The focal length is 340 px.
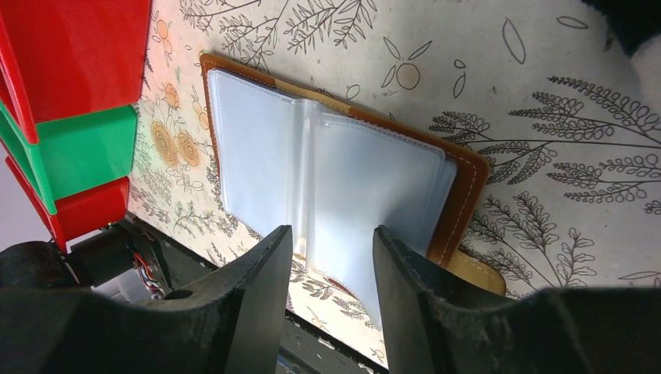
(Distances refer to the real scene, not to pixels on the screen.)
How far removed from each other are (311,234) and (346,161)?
55 millimetres

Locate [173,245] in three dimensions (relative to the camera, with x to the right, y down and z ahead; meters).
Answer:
(-0.176, 0.060, 0.369)

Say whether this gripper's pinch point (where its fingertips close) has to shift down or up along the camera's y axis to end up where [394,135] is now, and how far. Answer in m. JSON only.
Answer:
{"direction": "up", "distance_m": 0.039}

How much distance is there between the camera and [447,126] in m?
0.117

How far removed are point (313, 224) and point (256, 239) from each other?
7.7cm

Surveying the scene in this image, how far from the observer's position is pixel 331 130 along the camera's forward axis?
0.145 m

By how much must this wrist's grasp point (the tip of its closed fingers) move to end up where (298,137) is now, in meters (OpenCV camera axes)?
(-0.016, -0.043, 0.009)

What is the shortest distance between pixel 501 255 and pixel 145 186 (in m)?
0.348

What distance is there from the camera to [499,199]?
115mm

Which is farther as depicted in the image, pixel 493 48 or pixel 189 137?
pixel 189 137

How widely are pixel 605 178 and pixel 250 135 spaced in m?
0.149

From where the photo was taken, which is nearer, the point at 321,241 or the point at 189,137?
the point at 321,241

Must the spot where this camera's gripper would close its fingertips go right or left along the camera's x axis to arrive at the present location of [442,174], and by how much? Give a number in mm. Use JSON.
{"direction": "right", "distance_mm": 40}

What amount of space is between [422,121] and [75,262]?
1.515 feet

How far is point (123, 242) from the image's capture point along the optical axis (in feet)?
1.458

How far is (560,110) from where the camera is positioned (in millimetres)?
94

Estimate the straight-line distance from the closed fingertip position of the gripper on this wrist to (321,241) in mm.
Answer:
34

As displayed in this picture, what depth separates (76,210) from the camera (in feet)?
1.146

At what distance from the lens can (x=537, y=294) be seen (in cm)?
3.4

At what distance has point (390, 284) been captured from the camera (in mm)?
105

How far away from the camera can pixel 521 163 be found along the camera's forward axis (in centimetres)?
10.6

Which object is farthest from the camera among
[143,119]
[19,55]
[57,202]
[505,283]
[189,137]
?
[57,202]

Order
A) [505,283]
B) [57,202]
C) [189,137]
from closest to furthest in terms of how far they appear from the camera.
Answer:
[505,283] < [189,137] < [57,202]

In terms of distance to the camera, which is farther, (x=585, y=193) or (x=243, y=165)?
(x=243, y=165)

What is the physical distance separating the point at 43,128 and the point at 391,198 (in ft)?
0.846

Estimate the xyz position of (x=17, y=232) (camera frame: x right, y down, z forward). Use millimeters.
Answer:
(-568, 75, 599)

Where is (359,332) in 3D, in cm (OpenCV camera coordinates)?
(1.6, 8.5, 20.3)
